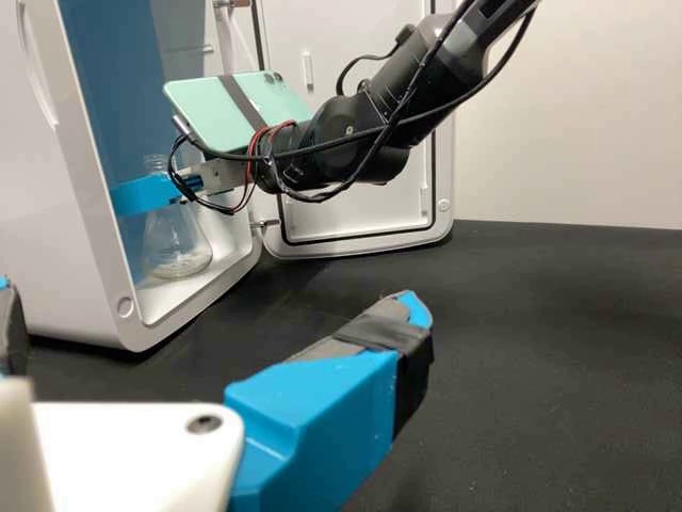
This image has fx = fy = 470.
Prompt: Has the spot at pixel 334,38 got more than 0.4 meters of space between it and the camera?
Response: yes

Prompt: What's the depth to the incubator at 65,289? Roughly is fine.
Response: 0.42 meters

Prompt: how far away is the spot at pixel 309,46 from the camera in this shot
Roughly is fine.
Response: 0.55 meters

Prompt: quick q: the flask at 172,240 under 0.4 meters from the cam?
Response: no

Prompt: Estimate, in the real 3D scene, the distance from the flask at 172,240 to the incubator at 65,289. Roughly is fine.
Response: 0.15 meters

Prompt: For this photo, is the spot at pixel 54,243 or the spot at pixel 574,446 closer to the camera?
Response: the spot at pixel 574,446

